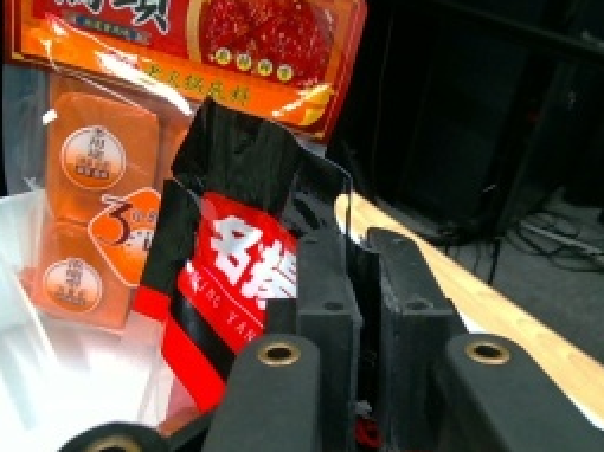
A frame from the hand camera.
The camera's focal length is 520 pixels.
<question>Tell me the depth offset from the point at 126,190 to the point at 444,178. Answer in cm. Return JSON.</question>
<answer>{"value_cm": 138.9}</answer>
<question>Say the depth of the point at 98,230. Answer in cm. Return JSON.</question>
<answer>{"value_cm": 30.3}</answer>
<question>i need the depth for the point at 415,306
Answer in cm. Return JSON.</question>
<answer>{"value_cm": 7.9}</answer>
